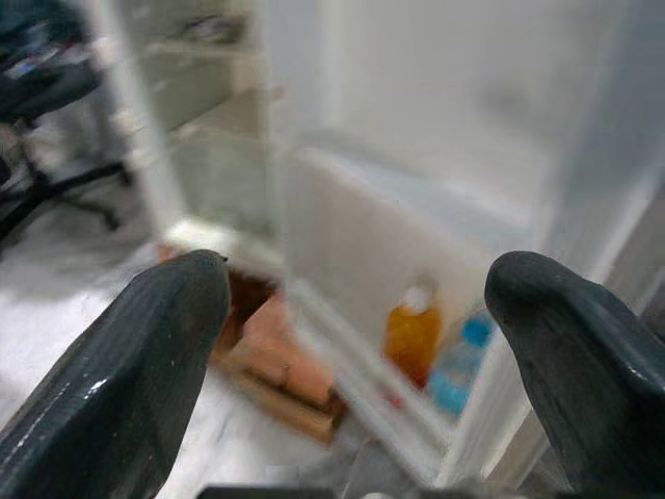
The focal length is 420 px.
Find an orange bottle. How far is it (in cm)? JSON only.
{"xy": [414, 335], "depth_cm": 51.5}
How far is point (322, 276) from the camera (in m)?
0.656
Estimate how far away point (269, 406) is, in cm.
89.4
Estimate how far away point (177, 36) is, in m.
0.843
